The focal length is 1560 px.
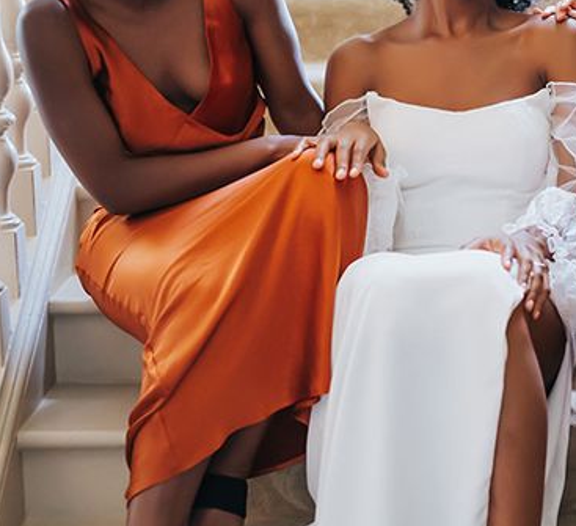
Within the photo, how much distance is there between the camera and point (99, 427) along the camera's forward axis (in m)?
2.49

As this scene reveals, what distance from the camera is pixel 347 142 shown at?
2275mm

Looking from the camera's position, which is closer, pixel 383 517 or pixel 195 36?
pixel 383 517

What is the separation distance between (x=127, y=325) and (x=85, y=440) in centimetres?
22

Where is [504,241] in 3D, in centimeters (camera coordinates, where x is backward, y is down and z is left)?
(-221, -3, -31)

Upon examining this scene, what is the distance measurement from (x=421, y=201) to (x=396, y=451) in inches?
19.7

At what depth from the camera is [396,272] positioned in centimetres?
206

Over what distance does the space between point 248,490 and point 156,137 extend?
58 cm

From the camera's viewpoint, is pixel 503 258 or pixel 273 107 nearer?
pixel 503 258

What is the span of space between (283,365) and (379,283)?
0.74 feet

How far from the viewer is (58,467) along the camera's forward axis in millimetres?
2510

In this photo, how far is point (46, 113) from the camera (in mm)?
2398

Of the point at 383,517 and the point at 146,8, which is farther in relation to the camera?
the point at 146,8

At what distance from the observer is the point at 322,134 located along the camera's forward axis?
2.37m

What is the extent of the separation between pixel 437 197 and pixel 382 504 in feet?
1.87

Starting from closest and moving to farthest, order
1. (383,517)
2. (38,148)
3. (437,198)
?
(383,517), (437,198), (38,148)

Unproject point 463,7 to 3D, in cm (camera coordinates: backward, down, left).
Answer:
(-250, -41, -28)

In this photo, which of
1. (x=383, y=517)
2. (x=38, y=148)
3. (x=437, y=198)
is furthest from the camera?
(x=38, y=148)

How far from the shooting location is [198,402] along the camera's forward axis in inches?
86.2

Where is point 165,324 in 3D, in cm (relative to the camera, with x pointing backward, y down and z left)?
(-223, 9, 17)

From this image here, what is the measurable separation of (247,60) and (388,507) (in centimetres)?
86

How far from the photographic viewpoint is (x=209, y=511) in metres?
2.29

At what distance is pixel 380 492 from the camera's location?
6.70 feet
